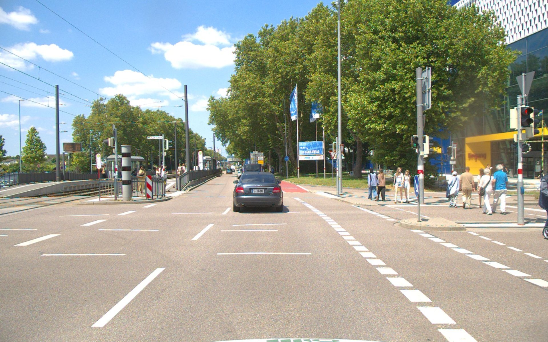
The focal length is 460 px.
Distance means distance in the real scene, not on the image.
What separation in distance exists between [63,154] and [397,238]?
41408 mm

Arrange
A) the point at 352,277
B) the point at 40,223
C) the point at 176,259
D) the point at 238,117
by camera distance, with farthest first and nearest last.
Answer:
the point at 238,117 > the point at 40,223 > the point at 176,259 > the point at 352,277

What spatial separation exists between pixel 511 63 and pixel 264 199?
97.9 ft

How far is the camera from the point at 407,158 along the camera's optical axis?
38.3 m

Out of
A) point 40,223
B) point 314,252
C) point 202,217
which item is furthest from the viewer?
point 202,217

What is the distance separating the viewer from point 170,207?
18407mm

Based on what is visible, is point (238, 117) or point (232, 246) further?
point (238, 117)

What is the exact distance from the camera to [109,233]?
10.9m

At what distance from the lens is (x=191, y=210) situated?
1748 cm

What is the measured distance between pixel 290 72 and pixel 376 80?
2120 cm

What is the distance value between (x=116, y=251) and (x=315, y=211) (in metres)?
9.17

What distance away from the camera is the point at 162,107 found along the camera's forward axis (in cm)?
4311

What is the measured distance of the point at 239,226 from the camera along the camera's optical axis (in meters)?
12.3

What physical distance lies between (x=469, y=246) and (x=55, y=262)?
7.71 metres

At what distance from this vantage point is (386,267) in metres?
7.09

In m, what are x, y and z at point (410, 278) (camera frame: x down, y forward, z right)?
(1.45, 6.35, 1.82)

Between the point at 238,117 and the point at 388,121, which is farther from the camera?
the point at 238,117

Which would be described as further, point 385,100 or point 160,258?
point 385,100

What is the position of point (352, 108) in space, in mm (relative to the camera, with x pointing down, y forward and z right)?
(-4761, 38639, 6197)

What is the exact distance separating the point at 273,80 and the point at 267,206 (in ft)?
141

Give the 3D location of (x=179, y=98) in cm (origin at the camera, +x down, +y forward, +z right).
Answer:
(-623, 4320, -931)

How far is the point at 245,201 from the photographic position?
15.8m

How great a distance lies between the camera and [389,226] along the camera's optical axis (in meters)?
12.4
